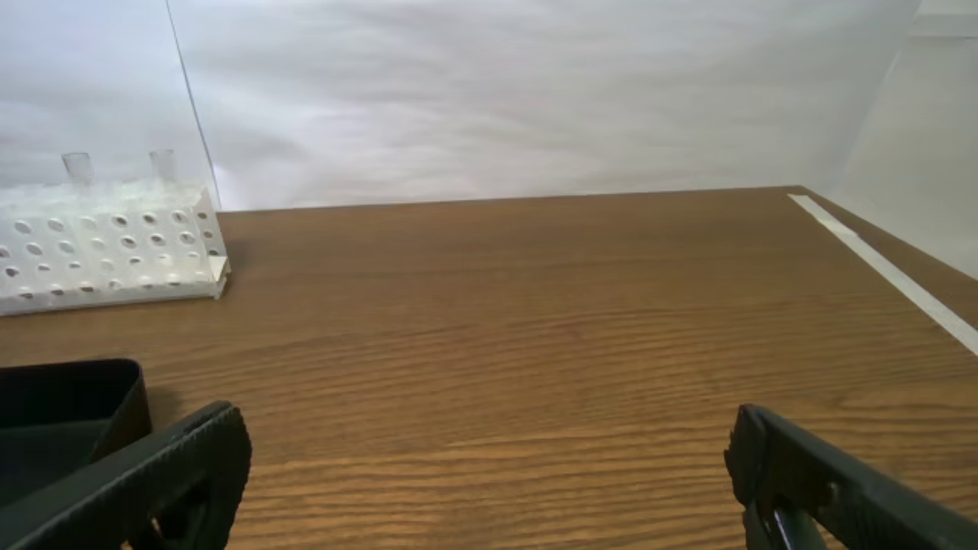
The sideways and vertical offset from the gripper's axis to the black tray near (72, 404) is 27 cm left and 15 cm down.
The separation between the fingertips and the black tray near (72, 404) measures 35 cm.
